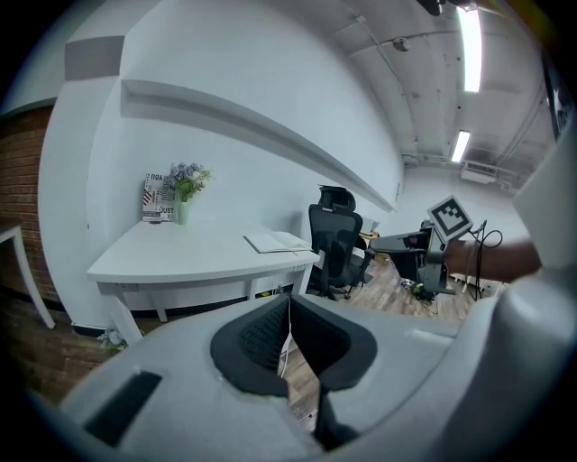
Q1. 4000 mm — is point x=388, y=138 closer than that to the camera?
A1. Yes.

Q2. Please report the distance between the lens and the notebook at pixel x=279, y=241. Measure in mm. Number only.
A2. 689

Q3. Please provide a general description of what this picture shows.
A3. The picture is a wide-angle view of a white-walled room with a white desk holding flowers and an open book, a black office chair beside it, and gripper jaws in the foreground.

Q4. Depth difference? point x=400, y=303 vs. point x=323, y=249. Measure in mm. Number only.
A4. 280

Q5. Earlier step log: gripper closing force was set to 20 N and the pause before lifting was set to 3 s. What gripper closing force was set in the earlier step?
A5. The gripper closing force was set to 20 N.

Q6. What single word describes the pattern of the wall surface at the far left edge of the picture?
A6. Brick

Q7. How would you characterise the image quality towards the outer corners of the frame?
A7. Dark and vignetted

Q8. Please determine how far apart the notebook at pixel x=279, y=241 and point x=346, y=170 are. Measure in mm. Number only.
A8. 1286

